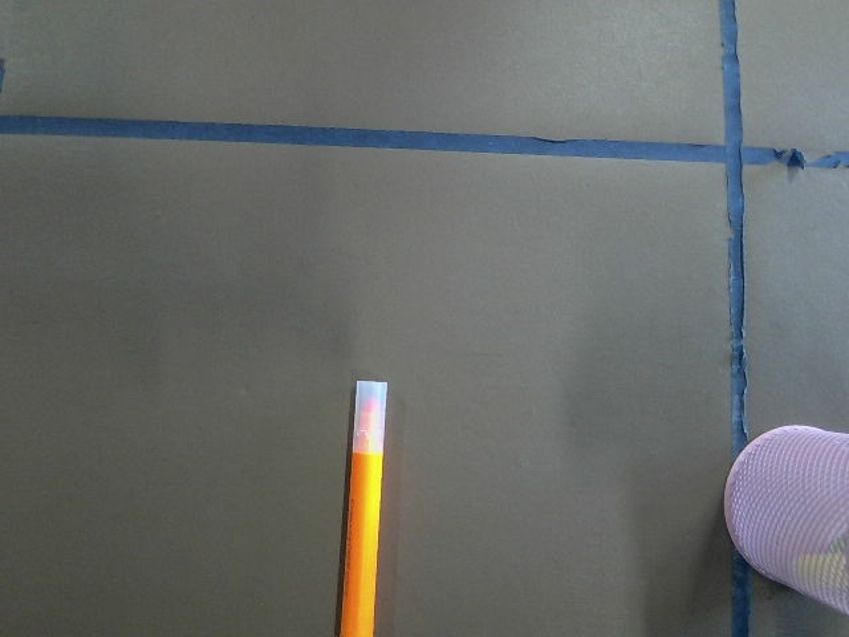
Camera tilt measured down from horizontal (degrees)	83°
